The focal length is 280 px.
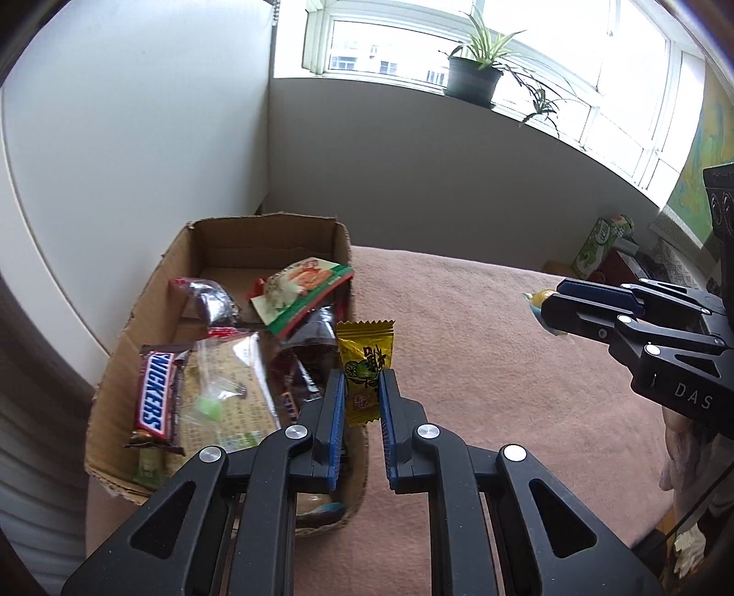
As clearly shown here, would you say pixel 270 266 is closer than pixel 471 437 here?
No

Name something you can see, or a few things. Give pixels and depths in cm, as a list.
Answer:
- yellow candy sachet (366,367): 11.3 cm
- pink blanket (482,367): 24.6 cm

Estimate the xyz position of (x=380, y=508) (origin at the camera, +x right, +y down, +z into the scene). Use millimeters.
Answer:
(12, 137, 153)

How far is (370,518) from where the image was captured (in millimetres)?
148

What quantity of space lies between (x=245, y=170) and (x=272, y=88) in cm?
23.3

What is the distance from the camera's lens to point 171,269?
217 millimetres

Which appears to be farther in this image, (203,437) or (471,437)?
(471,437)

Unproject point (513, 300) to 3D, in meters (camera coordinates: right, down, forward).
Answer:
(0.189, -0.006, 0.318)

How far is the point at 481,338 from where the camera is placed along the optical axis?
0.269 metres

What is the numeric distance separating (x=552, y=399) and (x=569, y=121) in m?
1.771

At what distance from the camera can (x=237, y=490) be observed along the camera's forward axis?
0.197ft

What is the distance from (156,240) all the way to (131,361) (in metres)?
0.167

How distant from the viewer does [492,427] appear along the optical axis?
0.204 meters

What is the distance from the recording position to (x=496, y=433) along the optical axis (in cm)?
20.0

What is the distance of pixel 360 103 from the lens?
0.541m

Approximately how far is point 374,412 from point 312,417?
0.037m

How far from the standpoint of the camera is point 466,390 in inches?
8.96

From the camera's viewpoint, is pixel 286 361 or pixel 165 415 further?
pixel 286 361
